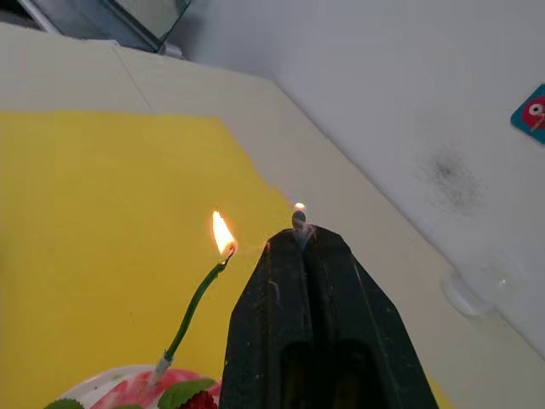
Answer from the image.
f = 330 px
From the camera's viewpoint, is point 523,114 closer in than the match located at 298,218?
No.
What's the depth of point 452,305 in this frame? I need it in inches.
20.2
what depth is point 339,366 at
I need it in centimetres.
6.0
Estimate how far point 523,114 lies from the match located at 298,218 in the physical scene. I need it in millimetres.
657
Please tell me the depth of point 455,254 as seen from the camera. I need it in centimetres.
64.9
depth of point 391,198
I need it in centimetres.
71.3
